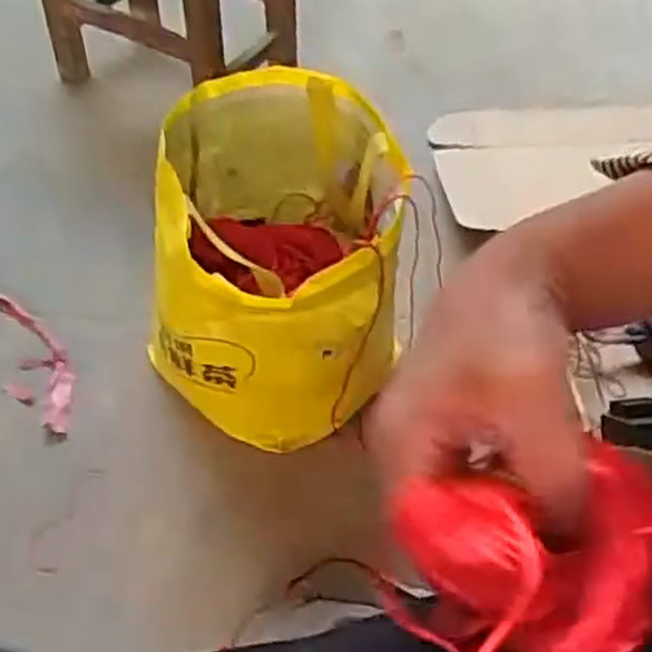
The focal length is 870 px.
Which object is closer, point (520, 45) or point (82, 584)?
point (82, 584)

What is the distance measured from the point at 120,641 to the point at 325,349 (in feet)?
0.968

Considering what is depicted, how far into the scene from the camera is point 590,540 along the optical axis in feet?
1.011

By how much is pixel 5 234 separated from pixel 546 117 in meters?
0.796

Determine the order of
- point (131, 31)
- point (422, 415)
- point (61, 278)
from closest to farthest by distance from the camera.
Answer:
point (422, 415) < point (131, 31) < point (61, 278)

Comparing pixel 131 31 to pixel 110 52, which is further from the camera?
pixel 110 52

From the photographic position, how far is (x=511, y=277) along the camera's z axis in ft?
1.116

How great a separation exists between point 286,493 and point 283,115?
0.355 m

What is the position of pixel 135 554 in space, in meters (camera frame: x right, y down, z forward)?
(-0.168, 0.201, 0.764)

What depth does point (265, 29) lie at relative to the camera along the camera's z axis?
3.944ft

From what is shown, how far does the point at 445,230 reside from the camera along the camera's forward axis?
0.911m

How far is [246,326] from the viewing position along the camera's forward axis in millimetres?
712

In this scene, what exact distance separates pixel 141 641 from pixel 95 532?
10.9 centimetres

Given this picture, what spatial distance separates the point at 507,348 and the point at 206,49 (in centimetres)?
88.7

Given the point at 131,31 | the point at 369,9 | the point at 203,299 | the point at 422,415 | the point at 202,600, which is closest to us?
the point at 422,415

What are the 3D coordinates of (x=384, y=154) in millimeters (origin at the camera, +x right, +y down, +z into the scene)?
(51, -149, 764)

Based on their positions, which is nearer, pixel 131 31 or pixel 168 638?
pixel 168 638

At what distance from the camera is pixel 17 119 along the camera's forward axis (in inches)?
49.23

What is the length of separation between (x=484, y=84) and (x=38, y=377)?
0.838 meters

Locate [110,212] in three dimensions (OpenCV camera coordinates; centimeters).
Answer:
(-31.9, -16.7, 129.8)

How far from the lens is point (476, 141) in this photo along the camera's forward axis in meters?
1.130

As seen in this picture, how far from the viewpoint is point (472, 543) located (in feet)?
0.933

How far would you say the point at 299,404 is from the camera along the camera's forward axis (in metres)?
0.794
